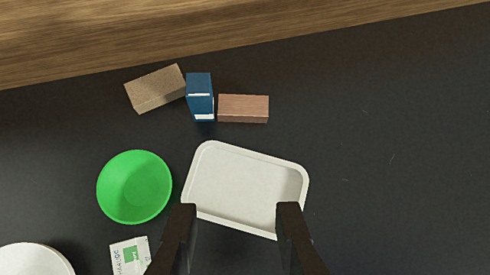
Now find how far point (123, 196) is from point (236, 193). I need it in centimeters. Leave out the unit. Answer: 13.1
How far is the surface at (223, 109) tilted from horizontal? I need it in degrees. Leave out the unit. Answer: 0
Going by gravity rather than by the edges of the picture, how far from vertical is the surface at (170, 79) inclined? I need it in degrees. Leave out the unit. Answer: 90
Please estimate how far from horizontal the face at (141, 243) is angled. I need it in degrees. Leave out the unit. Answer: 90
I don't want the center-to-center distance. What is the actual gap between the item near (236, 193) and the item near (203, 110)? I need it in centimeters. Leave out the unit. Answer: 3.0
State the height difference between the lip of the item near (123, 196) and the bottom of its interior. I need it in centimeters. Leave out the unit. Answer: 2.7
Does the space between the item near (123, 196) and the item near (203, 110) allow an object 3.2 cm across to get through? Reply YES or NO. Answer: YES
